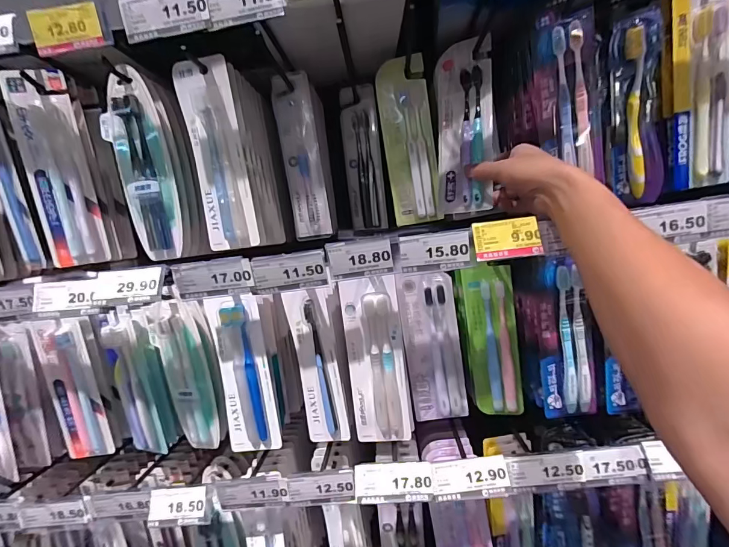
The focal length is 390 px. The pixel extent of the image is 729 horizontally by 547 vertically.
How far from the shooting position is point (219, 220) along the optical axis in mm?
511

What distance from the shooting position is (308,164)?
0.579 metres

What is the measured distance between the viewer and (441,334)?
52.2 centimetres

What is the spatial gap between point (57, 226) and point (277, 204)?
283mm

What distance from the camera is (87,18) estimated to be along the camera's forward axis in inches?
15.60

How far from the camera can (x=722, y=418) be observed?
21.8 centimetres

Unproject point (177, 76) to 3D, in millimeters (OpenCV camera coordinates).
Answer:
(-231, -243, 480)

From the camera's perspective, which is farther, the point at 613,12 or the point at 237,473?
the point at 237,473

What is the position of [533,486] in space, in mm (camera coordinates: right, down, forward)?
(198, 250, 456)

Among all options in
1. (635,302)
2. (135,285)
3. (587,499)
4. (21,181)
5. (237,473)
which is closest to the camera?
(635,302)

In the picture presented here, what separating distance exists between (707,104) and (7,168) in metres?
0.837

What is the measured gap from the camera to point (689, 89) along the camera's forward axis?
17.96 inches

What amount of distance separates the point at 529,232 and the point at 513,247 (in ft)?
0.078

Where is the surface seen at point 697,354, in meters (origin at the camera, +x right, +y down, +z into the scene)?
(0.203, 0.049, 0.237)

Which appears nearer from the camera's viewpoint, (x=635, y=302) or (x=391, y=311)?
(x=635, y=302)

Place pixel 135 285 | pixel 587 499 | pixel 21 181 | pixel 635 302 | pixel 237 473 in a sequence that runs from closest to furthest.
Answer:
pixel 635 302, pixel 135 285, pixel 21 181, pixel 587 499, pixel 237 473

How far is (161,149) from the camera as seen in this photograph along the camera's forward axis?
48.6 cm

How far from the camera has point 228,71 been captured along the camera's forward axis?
18.69 inches

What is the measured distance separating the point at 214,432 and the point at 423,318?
334 millimetres

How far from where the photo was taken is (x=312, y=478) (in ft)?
1.565

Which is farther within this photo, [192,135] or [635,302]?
[192,135]

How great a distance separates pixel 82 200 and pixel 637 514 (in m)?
0.844

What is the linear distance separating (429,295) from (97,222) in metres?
0.441
